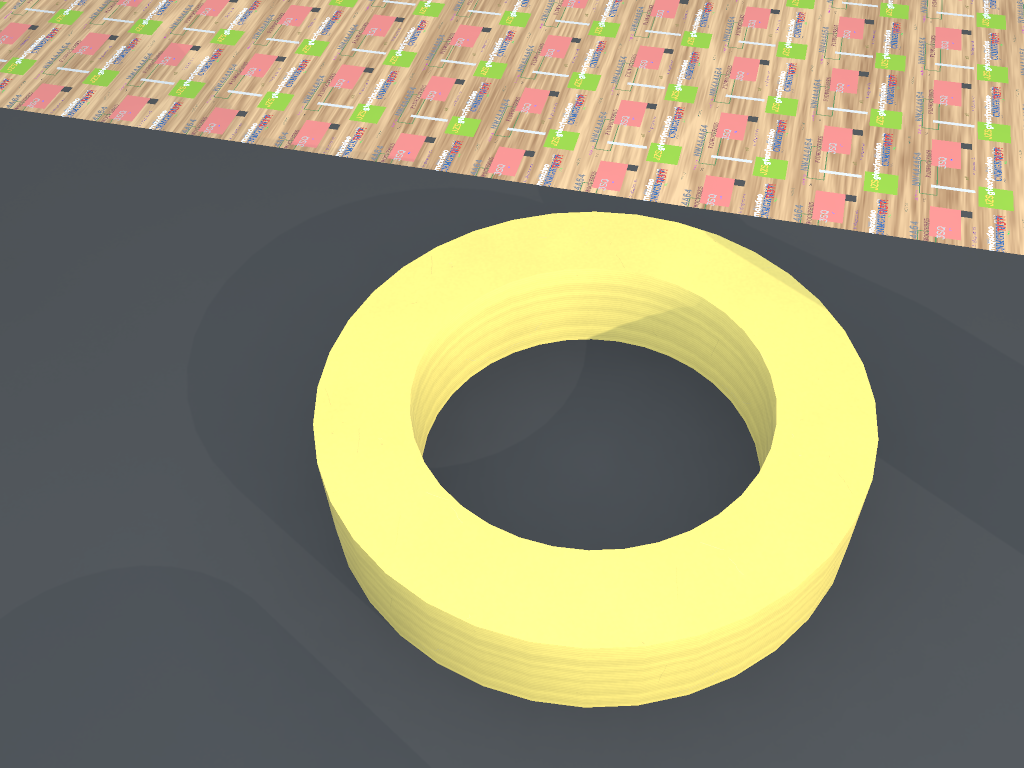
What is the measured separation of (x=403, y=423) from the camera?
224 mm

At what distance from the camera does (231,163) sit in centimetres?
32.1

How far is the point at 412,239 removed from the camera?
0.296 metres

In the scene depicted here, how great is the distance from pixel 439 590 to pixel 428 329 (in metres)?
0.066

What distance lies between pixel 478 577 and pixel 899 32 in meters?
1.781

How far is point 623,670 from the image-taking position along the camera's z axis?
0.196 meters

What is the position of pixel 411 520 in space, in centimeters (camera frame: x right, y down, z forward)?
(-1.9, 2.6, 20.8)

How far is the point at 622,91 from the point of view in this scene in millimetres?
1674

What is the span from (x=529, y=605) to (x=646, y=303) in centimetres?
8.9

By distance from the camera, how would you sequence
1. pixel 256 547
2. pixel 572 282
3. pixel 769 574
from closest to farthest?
1. pixel 769 574
2. pixel 256 547
3. pixel 572 282

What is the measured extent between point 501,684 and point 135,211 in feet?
0.589

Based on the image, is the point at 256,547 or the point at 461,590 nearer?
the point at 461,590

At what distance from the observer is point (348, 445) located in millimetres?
221

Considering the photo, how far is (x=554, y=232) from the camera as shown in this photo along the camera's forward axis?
260 mm

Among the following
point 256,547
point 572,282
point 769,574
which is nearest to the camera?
point 769,574

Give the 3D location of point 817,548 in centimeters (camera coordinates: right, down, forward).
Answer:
(5.6, 3.0, 20.1)

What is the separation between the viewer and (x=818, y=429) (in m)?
0.219

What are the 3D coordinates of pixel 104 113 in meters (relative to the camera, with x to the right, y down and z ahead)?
(-0.629, -0.418, 1.683)

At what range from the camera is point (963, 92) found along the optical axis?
164.3 cm

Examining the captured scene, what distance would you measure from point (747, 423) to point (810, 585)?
0.182 feet

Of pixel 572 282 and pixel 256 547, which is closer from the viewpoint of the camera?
pixel 256 547

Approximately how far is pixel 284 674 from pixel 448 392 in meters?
0.076
